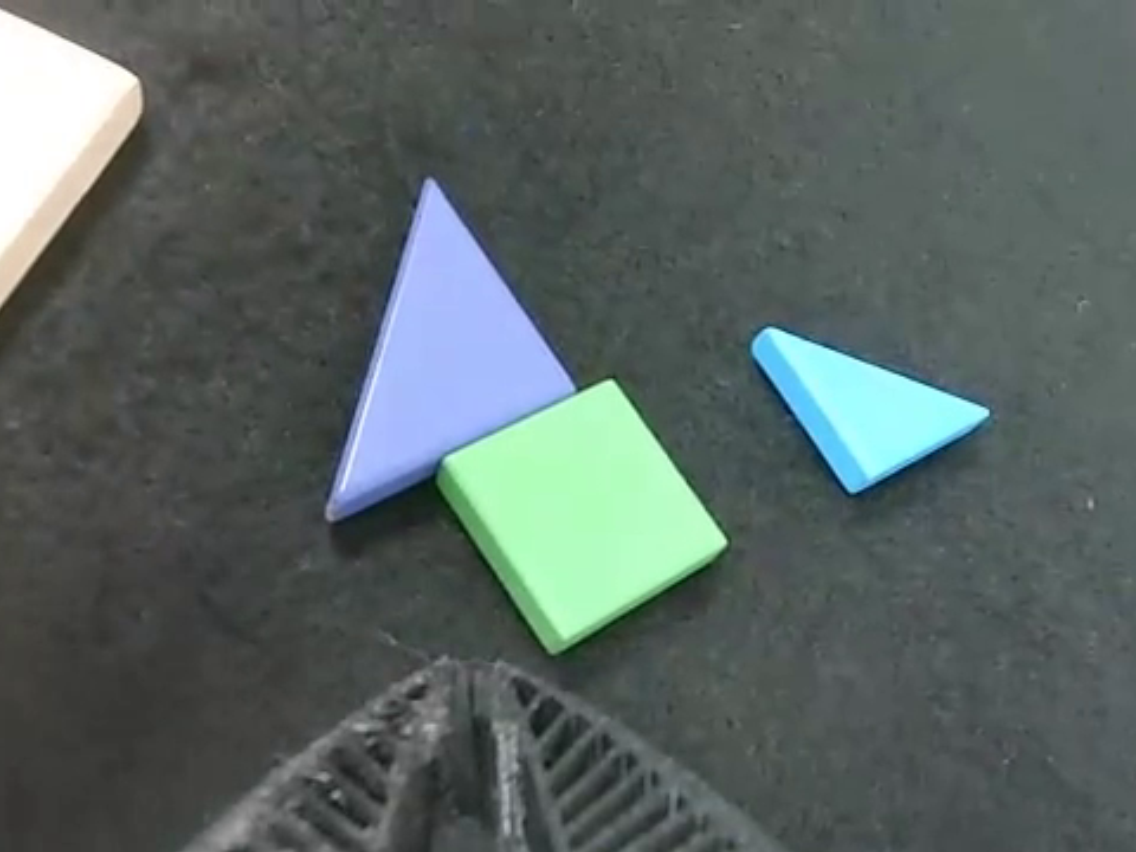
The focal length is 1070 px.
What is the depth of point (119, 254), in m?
0.176
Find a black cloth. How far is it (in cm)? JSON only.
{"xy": [1011, 685], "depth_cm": 19.3}
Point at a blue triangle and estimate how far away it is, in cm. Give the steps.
Pixel: (874, 420)
Endpoints: (835, 474), (875, 367)
Size in the image = sqrt((875 - 835)**2 + (474 - 367)**2) = 114 px
Real size ~ 2.2 cm
Depth = focal length * real size / size in the image = 1070 * 2.2 / 114 = 20.6 cm
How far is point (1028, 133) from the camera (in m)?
0.249
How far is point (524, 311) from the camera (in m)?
0.194
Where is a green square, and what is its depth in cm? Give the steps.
Pixel: (569, 498)
Endpoints: (521, 422), (641, 601)
Size in the image = sqrt((641 - 521)**2 + (601 - 422)**2) = 216 px
Real size ~ 3.5 cm
Depth = focal length * real size / size in the image = 1070 * 3.5 / 216 = 17.3 cm
